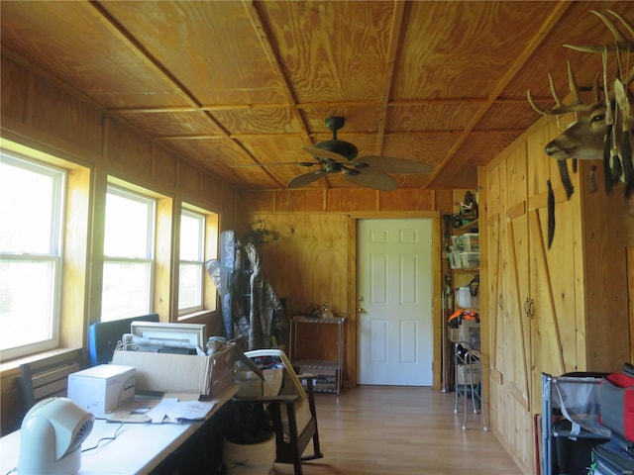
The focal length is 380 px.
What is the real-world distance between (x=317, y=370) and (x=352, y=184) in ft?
7.50

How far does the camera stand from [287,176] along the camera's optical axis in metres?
4.35

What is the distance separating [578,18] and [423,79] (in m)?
0.71

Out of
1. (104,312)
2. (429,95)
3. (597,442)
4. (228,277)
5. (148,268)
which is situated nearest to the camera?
(597,442)

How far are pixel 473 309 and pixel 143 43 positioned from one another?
151 inches

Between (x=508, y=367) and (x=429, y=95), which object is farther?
(x=508, y=367)

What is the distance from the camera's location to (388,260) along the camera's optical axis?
16.0 ft

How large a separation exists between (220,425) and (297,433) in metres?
0.58

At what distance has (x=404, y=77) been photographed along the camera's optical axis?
6.73 ft

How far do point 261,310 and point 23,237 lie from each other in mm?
2467

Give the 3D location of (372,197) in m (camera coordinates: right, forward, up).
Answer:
(0.72, 4.90, 0.52)

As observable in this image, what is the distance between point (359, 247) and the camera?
4.93m

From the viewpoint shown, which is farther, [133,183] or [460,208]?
[460,208]

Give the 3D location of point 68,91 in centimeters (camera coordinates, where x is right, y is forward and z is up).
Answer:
(-145, 223, 85)

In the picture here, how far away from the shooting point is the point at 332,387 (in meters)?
4.43

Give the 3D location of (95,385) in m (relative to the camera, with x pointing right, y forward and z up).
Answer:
(-1.07, 1.84, -0.72)

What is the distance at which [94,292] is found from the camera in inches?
98.2

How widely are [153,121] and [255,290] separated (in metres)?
2.11

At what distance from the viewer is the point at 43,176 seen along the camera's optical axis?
2.31 meters

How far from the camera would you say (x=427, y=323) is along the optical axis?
4730 mm

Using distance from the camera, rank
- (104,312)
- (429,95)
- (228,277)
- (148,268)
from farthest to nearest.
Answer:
(228,277) → (148,268) → (104,312) → (429,95)

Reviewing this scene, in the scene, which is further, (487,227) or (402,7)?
(487,227)

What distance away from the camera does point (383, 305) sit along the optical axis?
4816 millimetres
